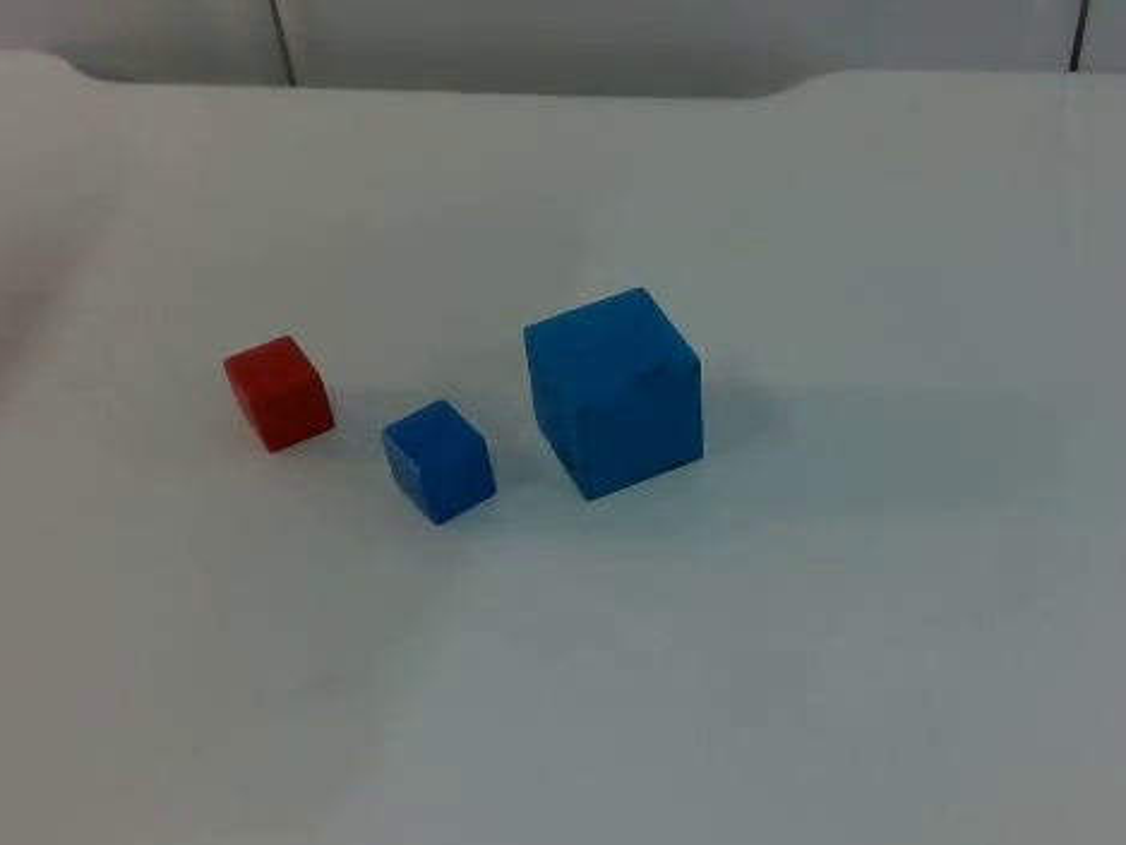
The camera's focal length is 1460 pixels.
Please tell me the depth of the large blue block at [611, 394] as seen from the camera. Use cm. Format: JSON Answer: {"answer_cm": 51.3}
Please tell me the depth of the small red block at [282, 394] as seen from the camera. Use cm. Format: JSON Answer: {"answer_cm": 55.9}
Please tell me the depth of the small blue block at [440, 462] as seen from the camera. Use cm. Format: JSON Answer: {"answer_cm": 52.7}
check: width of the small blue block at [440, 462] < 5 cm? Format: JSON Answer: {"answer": true}
